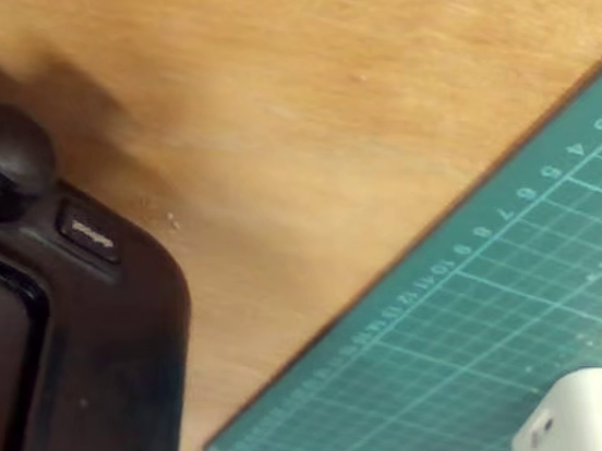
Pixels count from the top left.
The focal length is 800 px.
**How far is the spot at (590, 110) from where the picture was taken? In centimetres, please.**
34.1 centimeters

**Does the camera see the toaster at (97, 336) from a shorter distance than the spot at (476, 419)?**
yes

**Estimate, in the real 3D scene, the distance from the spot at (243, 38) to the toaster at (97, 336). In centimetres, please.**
12.8 centimeters

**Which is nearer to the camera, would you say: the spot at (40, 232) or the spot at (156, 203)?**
the spot at (40, 232)

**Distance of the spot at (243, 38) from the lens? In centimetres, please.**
32.0 centimeters

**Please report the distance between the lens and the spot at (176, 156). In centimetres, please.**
36.6 centimeters

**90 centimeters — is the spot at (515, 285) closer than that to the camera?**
yes

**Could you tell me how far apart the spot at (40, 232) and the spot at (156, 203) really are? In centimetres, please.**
9.7 centimeters

